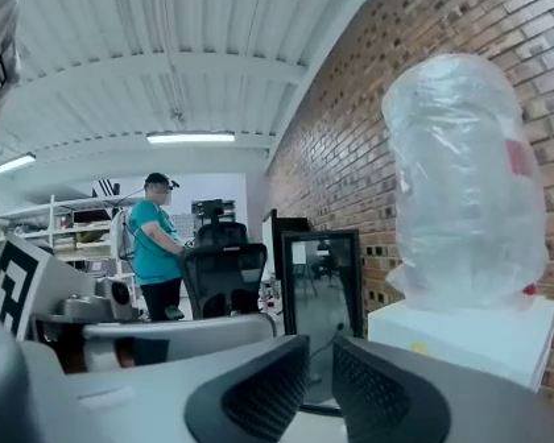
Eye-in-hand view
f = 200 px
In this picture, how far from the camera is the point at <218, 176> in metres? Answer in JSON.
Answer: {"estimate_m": 3.77}
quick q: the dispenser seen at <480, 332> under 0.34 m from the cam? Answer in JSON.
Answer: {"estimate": true}
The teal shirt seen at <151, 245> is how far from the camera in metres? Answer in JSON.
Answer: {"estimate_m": 1.34}
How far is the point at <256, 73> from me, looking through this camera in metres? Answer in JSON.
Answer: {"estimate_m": 1.80}
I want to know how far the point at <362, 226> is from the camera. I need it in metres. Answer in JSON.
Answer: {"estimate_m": 0.97}
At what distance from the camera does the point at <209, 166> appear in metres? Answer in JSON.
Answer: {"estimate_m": 3.47}
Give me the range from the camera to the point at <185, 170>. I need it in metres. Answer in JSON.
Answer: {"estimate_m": 3.36}
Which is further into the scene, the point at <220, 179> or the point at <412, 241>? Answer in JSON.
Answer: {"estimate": "point at <220, 179>"}
